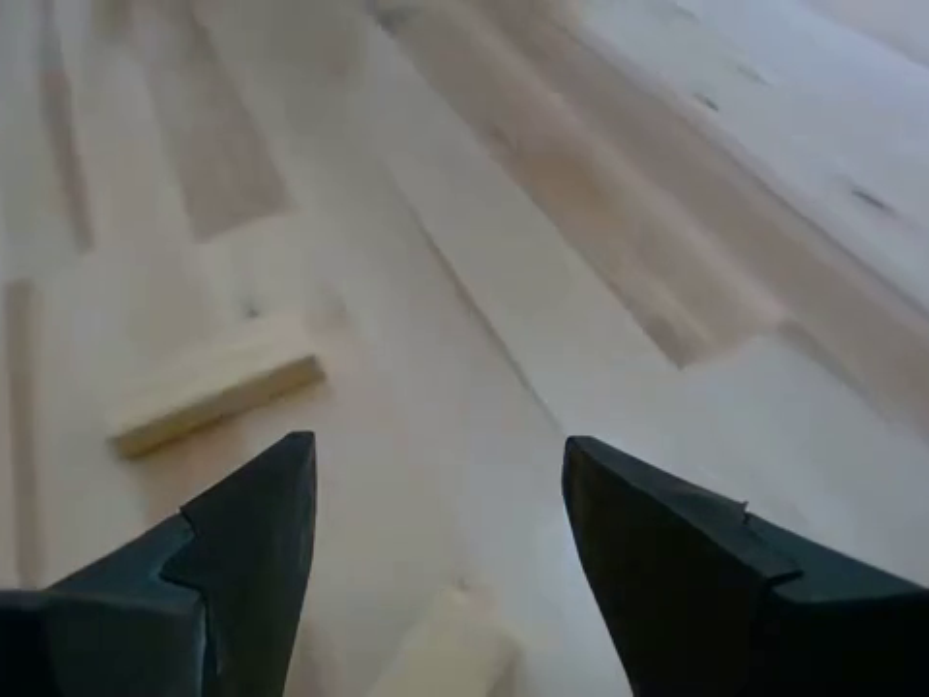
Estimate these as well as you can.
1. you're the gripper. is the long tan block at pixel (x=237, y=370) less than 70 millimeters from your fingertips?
no
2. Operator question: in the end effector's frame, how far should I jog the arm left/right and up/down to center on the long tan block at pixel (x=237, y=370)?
62 millimeters left / 25 millimeters down
